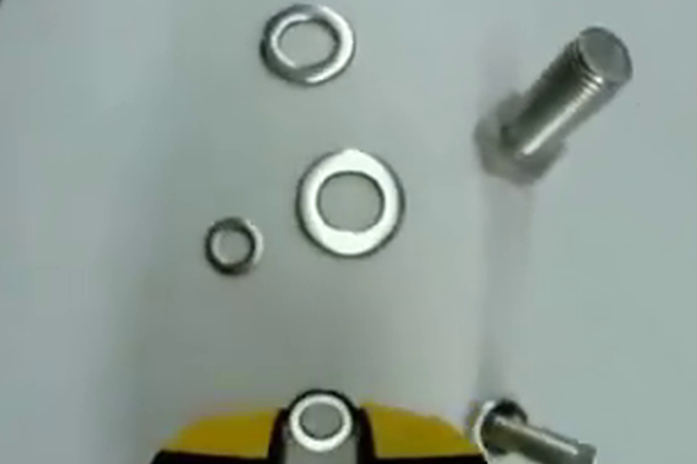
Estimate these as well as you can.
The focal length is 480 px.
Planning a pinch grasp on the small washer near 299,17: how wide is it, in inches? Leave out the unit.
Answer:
1.3
